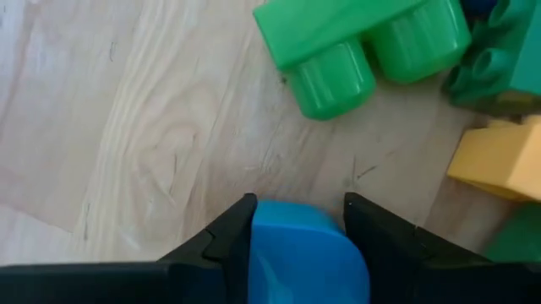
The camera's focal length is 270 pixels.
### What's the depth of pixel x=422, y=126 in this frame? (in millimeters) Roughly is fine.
Close to 106mm.

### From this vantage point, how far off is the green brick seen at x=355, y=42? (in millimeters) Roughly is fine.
It's roughly 84mm from the lens.

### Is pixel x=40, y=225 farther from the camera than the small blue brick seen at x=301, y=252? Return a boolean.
true

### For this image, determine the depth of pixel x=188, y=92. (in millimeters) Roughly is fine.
Looks like 116mm.

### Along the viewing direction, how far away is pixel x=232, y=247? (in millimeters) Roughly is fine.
It's about 67mm away.

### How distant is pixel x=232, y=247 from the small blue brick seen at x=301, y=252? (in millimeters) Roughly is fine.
Estimated: 24mm.

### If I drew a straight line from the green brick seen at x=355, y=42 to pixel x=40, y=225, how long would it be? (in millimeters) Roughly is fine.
~158mm

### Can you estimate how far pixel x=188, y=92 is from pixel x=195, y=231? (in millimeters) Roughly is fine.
60mm

